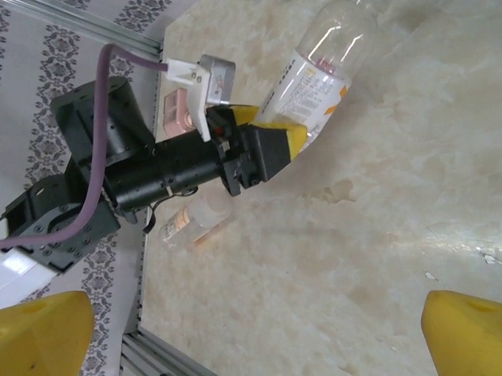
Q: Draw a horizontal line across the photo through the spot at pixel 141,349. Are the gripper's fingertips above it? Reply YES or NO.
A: YES.
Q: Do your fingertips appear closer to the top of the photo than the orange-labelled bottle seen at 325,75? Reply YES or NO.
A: NO.
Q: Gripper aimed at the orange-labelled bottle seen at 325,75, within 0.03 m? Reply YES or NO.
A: NO.
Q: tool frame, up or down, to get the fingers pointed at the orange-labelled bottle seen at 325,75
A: Shift up.
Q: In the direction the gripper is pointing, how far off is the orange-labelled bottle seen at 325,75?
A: Still 0.260 m.
